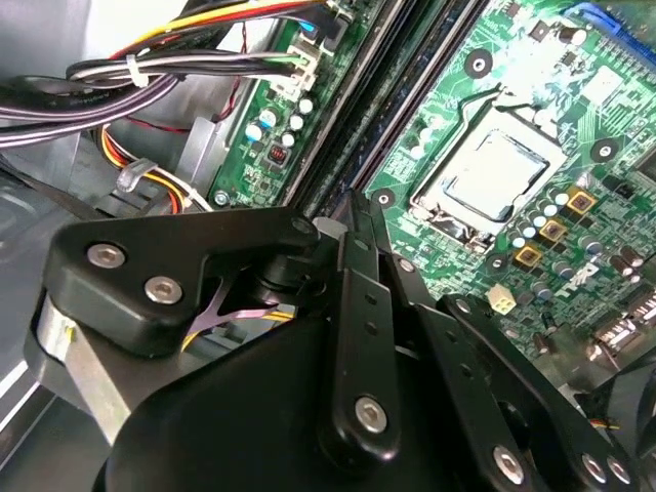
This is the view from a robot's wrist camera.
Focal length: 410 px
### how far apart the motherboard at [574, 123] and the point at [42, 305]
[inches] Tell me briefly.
That's roughly 8.3 inches.

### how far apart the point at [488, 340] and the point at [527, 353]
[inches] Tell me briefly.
That's roughly 6.9 inches.

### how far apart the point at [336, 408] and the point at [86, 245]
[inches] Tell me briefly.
That's roughly 2.1 inches.

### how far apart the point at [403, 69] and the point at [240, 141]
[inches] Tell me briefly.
That's roughly 3.3 inches.

